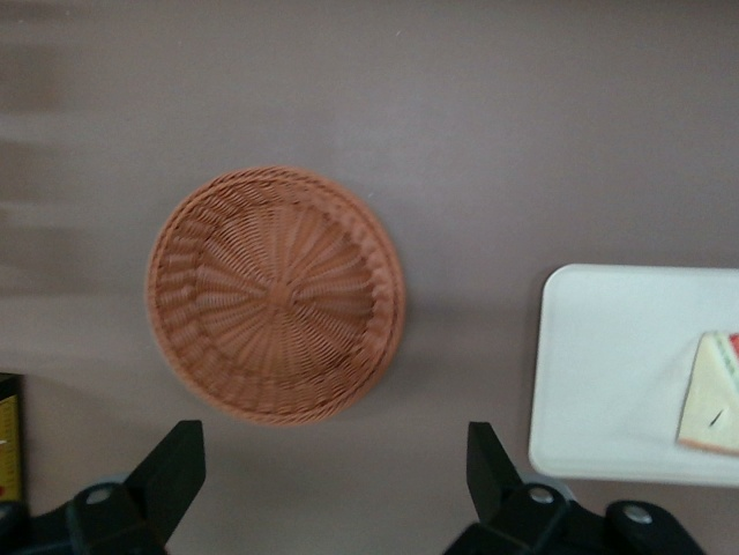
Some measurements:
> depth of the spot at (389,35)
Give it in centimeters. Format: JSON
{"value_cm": 50.5}
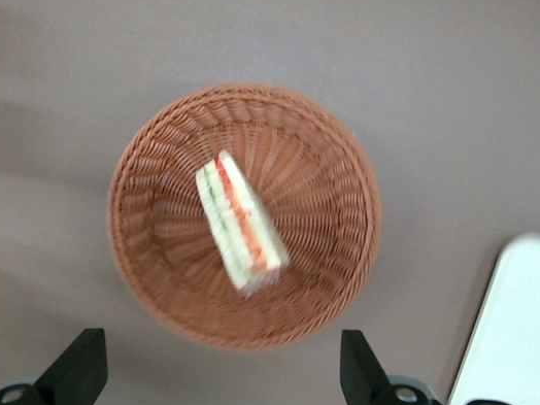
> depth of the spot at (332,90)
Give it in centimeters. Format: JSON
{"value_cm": 45.8}
